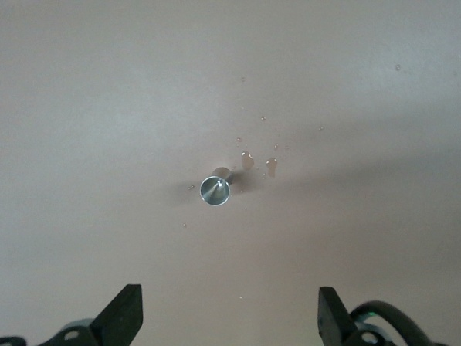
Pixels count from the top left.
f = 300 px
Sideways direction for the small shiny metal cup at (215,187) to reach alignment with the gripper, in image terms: right.
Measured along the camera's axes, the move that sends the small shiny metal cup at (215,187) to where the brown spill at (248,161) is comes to 54 millimetres right, 50 millimetres up and 90 millimetres forward.
